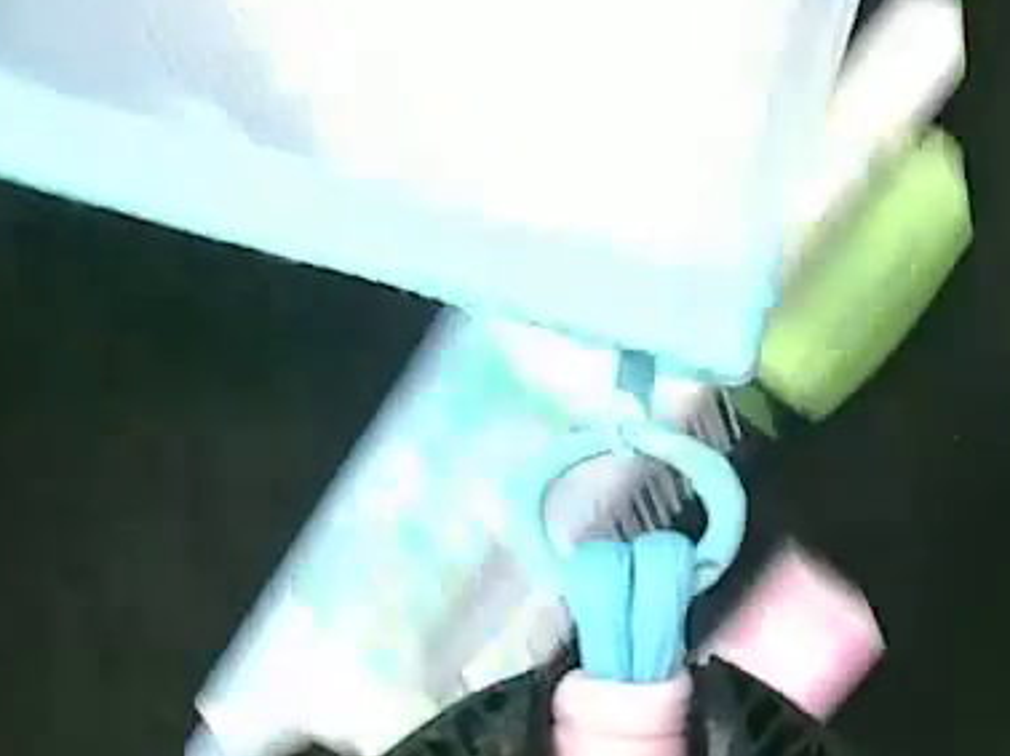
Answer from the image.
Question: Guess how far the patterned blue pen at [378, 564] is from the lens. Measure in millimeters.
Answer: approximately 180 millimeters

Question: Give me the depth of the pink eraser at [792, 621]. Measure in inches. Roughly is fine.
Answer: approximately 7 inches

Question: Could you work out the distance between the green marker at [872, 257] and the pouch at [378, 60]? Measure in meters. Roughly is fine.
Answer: approximately 0.08 meters

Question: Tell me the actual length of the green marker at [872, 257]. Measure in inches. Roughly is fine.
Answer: approximately 2 inches

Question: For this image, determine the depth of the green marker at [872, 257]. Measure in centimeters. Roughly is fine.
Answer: approximately 18 centimeters

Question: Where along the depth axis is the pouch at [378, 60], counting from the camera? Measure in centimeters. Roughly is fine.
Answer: approximately 17 centimeters

